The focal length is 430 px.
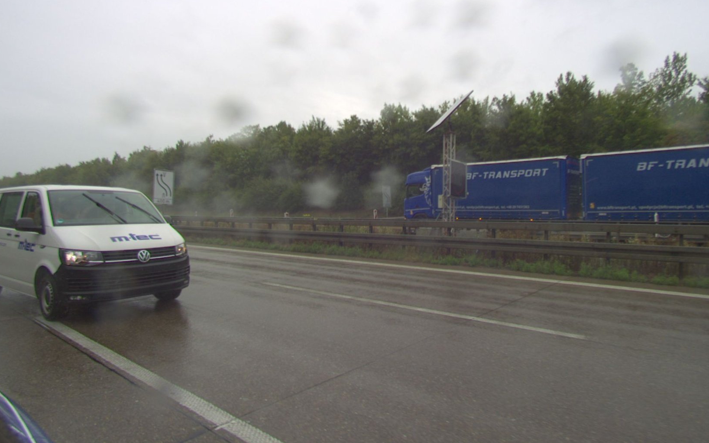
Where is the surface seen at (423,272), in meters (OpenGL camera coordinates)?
(1.93, -1.37, -12.07)

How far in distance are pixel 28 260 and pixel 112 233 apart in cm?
121

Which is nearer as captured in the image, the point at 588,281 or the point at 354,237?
the point at 588,281

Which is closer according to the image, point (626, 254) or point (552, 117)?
point (626, 254)

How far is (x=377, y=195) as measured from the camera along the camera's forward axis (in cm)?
4601

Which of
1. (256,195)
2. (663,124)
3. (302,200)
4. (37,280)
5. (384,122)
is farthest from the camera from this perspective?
(256,195)

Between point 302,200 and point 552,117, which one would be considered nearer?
point 552,117

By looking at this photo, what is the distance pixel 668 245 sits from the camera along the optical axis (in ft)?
27.7

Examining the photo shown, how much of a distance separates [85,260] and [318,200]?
43.9m

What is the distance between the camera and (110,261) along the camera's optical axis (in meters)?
7.22

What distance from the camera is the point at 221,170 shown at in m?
67.3

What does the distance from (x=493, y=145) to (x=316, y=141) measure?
23768 millimetres

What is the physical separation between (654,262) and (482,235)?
13.3 feet

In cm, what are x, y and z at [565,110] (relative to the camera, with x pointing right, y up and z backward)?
(1735, 888, -3483)

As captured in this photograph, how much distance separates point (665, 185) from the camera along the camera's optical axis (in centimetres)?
1857

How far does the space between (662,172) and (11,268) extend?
73.3 feet

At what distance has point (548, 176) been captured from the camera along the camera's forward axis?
21.9 metres

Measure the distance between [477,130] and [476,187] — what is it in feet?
56.8

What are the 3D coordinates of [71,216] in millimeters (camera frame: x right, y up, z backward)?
(-5528, 93, -8550)

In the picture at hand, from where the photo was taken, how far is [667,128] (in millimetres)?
32944

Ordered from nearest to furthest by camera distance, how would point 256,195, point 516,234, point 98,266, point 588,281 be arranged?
point 98,266 < point 588,281 < point 516,234 < point 256,195

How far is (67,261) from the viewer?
6823 mm

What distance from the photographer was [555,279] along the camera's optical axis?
8.61m
